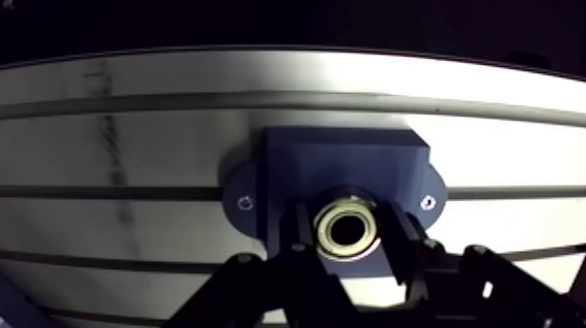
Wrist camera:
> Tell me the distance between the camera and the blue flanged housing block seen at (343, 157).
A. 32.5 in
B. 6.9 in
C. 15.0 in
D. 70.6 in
B.
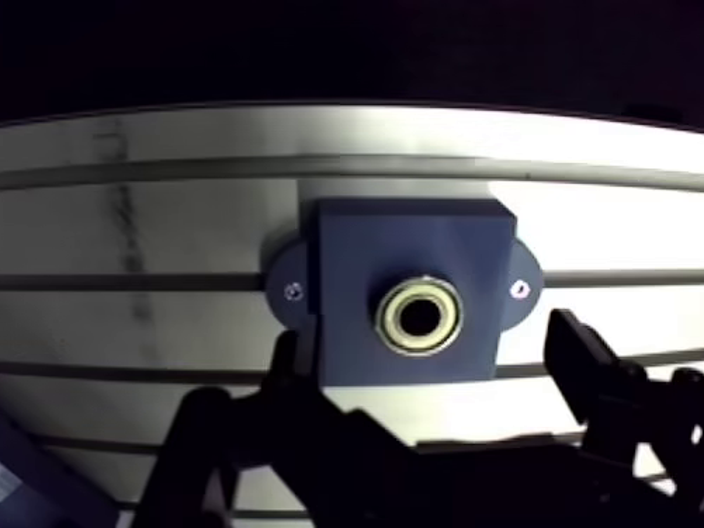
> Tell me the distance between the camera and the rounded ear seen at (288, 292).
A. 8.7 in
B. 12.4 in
A.
